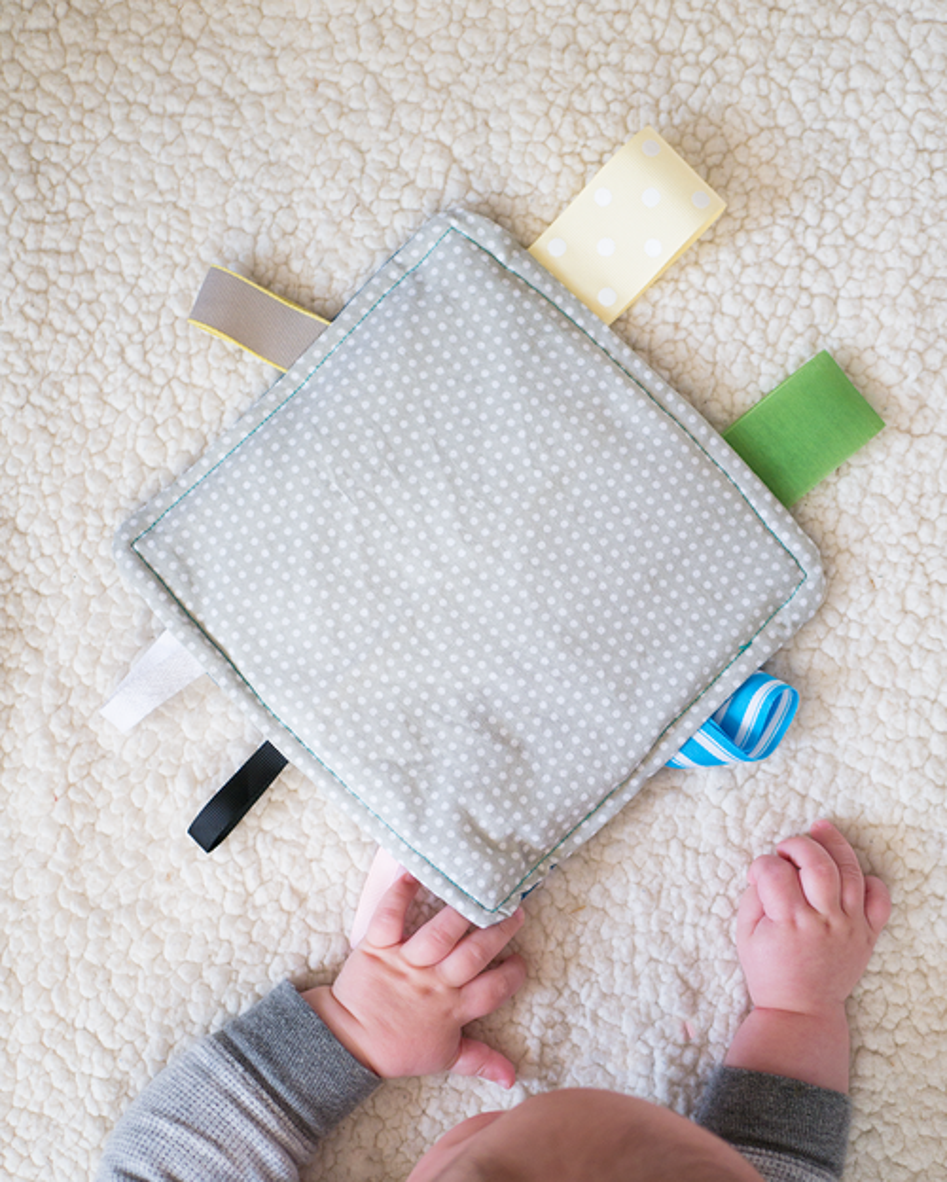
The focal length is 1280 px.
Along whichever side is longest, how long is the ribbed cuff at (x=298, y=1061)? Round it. 5 centimeters
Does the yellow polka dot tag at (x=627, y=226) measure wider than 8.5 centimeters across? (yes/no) No
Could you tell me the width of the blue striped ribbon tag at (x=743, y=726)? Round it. 2 centimeters
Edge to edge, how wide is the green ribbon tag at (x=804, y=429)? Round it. 3 centimeters
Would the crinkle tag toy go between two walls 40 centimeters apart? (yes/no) Yes
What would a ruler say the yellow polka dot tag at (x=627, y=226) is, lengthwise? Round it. 6 centimeters
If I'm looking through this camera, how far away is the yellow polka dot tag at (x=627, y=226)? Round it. 42 centimeters
